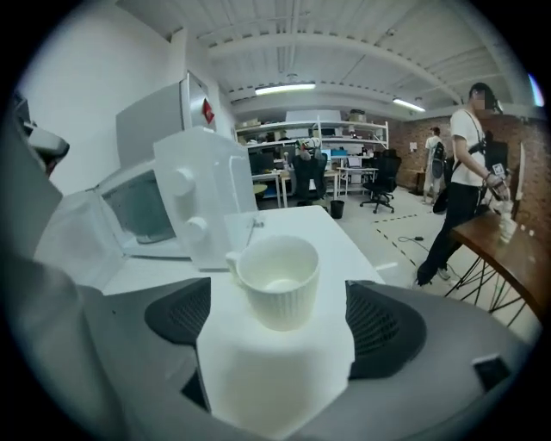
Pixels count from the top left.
- Is pixel (238, 102) located more distant from the camera compared to pixel (166, 277)? Answer yes or no.
- Yes
- Which object has the greater depth, pixel (201, 113) or pixel (254, 321)?
- Of pixel (201, 113) and pixel (254, 321), the one with the larger depth is pixel (201, 113).
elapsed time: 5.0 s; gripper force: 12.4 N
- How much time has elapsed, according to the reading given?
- 5.0 seconds
- which one closer to camera, pixel (349, 301) or the white ribbed cup at (277, 281)?
- Measured from the camera, the closer of pixel (349, 301) and the white ribbed cup at (277, 281) is pixel (349, 301).
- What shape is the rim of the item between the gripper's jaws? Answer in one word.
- Round
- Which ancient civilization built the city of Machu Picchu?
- Machu Picchu was built by the Inca civilization.
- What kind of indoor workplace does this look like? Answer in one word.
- Office
- From the camera's point of view, is pixel (357, 212) or pixel (270, 214) farther away?
- Between pixel (270, 214) and pixel (357, 212), the one lying at greater depth is pixel (357, 212).
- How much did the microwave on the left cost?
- The photo doesn't show what the microwave cost, so I can't tell.
